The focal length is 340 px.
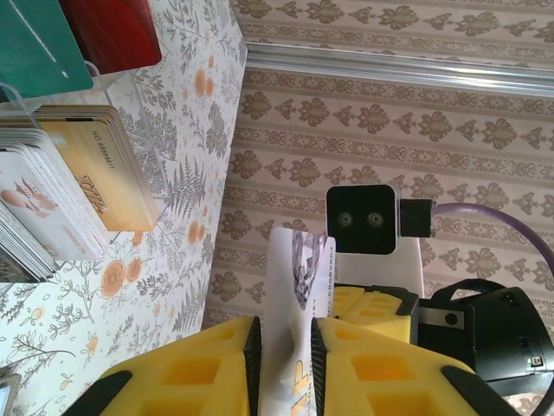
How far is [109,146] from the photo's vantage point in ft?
0.558

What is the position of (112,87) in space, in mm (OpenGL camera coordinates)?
(-156, 113, -313)

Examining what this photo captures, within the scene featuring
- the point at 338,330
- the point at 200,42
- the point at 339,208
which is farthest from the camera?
the point at 200,42

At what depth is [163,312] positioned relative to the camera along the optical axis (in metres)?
0.497

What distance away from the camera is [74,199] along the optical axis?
17.7cm

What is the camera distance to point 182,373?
66mm

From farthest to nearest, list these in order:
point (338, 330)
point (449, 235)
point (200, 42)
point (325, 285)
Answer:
point (449, 235), point (200, 42), point (325, 285), point (338, 330)

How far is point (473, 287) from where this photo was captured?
23.7 centimetres

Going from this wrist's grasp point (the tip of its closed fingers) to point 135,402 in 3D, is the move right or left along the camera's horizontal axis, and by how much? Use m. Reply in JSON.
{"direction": "left", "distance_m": 0.025}

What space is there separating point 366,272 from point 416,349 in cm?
13.3

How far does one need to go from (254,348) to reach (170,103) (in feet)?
1.348

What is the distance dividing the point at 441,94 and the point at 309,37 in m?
0.319

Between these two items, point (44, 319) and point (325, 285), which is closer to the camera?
point (325, 285)

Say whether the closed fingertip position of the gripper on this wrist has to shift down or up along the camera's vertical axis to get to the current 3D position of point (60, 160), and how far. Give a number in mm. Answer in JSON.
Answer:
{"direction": "up", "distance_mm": 58}

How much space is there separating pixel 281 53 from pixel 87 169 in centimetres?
68.3

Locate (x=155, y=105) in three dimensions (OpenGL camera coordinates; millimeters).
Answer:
(-145, 120, -390)

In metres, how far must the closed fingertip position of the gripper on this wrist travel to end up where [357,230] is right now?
0.115

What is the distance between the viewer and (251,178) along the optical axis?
0.781 metres

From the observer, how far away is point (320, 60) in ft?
2.493

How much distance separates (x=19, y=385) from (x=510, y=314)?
357 mm

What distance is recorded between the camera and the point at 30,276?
0.608ft

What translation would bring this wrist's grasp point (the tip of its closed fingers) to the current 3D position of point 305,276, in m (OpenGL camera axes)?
(0.005, 0.015, -0.001)

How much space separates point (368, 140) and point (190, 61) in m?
0.440

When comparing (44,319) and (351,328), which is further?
(44,319)

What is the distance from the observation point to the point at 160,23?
14.75 inches

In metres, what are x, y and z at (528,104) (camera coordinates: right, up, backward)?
(0.540, 0.226, -0.725)
